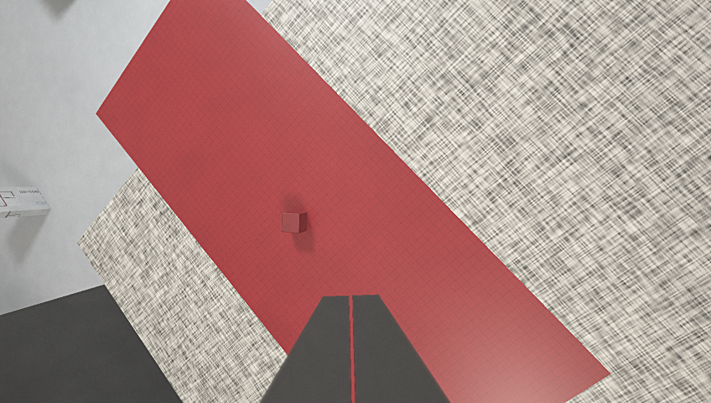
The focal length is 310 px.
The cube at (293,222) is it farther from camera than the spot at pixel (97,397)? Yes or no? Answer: No
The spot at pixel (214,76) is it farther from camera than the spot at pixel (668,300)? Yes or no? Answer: Yes
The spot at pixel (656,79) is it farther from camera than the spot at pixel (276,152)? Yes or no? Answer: No
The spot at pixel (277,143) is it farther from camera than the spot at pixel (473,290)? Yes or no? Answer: Yes
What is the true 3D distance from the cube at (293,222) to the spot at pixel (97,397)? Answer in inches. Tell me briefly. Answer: approx 20.4 inches
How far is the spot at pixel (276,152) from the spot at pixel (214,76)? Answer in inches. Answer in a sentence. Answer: They're about 5.1 inches apart.
